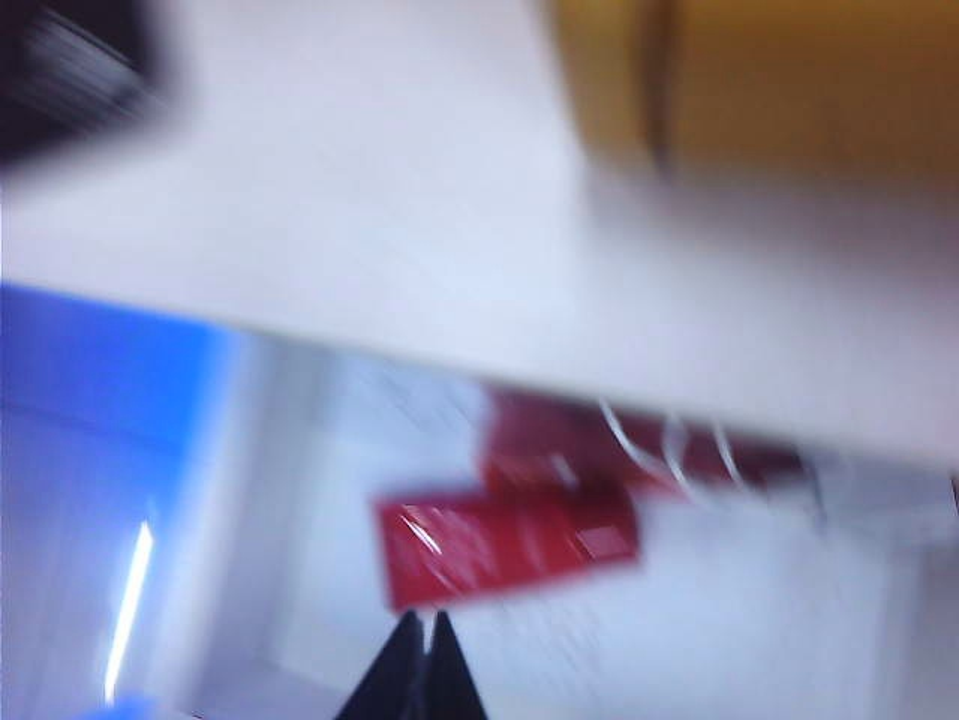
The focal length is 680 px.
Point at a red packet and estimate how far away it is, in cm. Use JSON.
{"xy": [451, 546], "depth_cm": 30.6}
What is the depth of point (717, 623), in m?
0.297
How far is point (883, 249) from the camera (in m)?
0.141
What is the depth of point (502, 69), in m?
0.162
